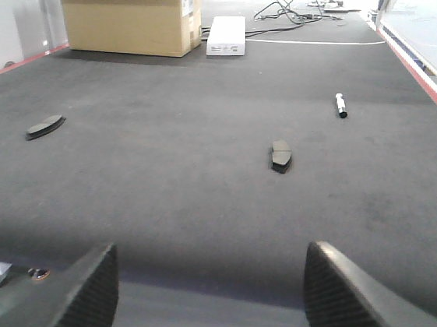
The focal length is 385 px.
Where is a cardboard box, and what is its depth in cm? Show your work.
Position in the image: (129, 24)
Opposite edges: (66, 28), (200, 28)
Size in the image = 200 - 66 = 134 px
True size ≈ 49.8 cm
Depth = focal length × true size / size in the image = 385 × 49.8 / 134 = 143.1 cm
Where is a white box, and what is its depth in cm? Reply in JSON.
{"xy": [226, 35], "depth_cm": 148.6}
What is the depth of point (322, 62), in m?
1.328
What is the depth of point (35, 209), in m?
0.585
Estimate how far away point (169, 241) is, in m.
0.524
